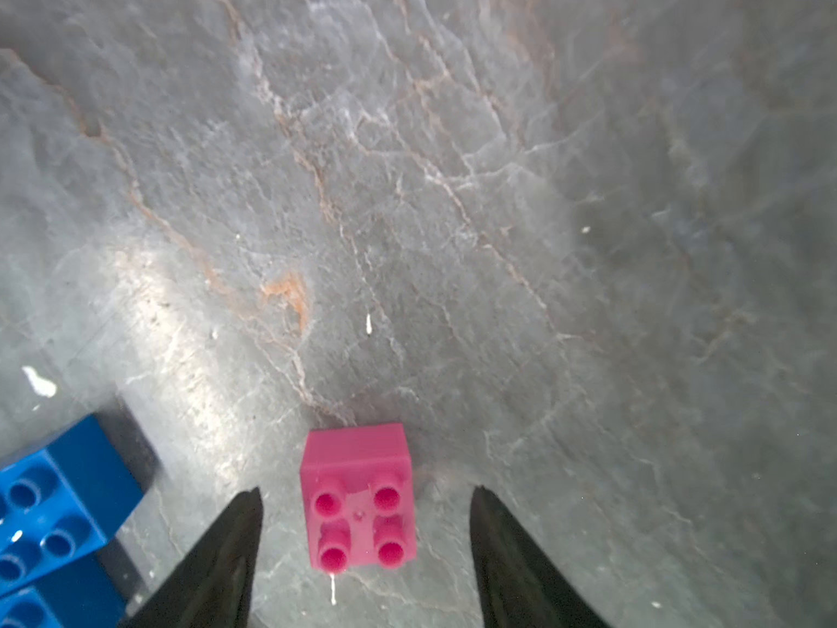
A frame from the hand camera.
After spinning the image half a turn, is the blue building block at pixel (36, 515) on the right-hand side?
yes
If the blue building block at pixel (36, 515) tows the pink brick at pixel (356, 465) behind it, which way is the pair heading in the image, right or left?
left
